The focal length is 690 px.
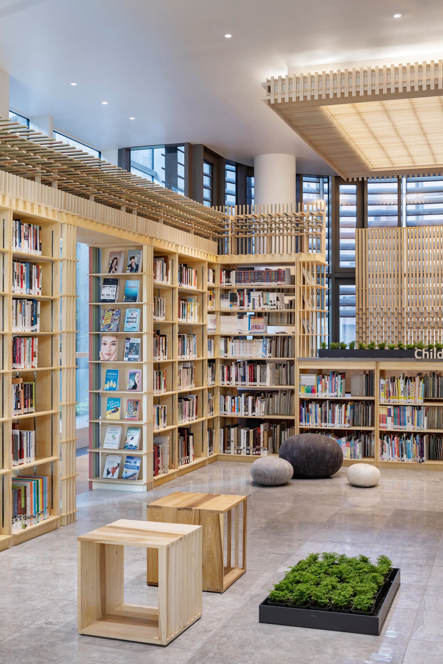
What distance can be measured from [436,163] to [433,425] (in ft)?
12.5

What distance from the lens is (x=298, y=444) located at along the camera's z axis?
863 cm

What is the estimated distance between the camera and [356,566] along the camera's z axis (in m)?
4.51

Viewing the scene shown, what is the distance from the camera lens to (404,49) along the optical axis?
7809 mm

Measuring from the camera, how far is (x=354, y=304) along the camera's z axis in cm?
1402

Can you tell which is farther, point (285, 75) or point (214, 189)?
point (214, 189)

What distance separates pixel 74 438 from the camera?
6.45 m

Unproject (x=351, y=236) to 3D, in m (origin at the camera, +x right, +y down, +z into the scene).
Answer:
(2.64, -1.94, 14.00)

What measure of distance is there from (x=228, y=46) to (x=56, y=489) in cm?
517

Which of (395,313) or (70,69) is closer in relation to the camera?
(70,69)

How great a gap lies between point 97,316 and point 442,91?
14.7ft

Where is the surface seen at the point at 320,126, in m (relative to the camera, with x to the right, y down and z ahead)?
(1.18, -2.45, 8.19)

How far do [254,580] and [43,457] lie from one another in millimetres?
2402

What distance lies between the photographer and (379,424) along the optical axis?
30.7 ft

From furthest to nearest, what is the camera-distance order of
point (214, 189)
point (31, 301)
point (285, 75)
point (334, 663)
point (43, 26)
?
point (214, 189) > point (285, 75) > point (43, 26) > point (31, 301) > point (334, 663)

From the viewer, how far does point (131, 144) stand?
11797mm

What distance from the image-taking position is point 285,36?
24.7 feet

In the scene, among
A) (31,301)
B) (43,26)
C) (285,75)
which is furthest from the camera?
(285,75)

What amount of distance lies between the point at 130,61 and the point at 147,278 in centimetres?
266

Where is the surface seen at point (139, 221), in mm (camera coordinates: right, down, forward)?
(-928, -1250, 7785)

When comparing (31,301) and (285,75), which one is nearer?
(31,301)

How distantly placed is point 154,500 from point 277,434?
3201 millimetres

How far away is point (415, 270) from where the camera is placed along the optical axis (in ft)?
42.8
